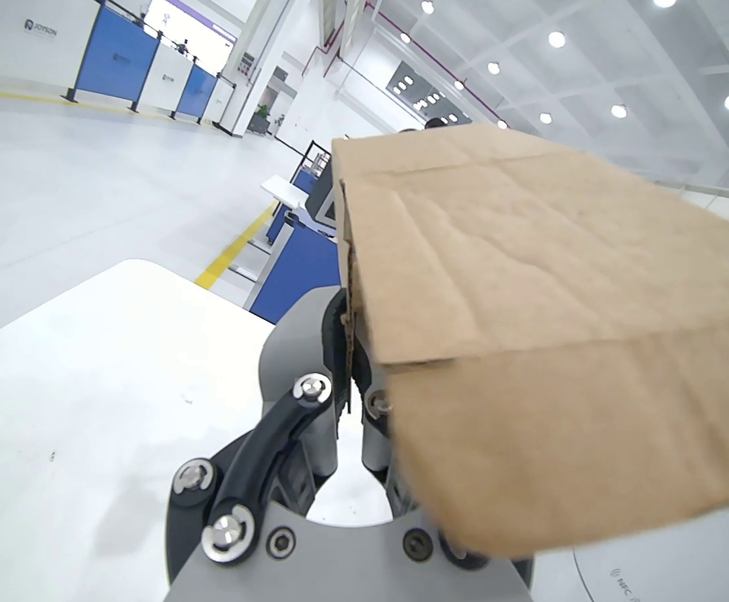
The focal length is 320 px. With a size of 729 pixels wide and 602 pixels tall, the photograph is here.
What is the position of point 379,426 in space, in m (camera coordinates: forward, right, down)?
(0.082, 0.004, 0.032)

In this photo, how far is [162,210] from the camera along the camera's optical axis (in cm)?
258.8

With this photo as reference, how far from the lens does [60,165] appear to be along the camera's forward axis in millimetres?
2171

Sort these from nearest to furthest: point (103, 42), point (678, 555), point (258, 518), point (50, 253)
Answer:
point (258, 518) < point (678, 555) < point (50, 253) < point (103, 42)

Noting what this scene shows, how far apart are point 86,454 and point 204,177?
4.364m

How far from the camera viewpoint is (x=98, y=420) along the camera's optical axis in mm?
327

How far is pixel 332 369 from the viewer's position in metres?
0.093

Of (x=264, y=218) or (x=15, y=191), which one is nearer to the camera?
(x=15, y=191)

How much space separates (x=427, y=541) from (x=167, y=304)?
24.55 inches

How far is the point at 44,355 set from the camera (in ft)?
1.136

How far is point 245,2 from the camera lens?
557.9 cm

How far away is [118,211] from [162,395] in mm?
2398

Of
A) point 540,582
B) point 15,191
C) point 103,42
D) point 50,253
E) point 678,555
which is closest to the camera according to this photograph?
point 678,555

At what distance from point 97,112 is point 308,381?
17.319 ft

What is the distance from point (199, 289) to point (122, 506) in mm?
450

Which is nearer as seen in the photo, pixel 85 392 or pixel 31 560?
pixel 31 560

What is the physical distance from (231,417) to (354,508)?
218 mm

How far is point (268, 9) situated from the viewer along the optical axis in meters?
5.461

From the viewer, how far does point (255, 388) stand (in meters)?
0.518

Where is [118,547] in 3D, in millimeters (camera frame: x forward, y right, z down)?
(248, -218, 219)

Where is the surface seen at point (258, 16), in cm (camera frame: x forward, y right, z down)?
(553.9, -184.1, -498.9)

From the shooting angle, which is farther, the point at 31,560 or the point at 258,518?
the point at 31,560

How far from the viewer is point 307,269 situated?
3.921 ft
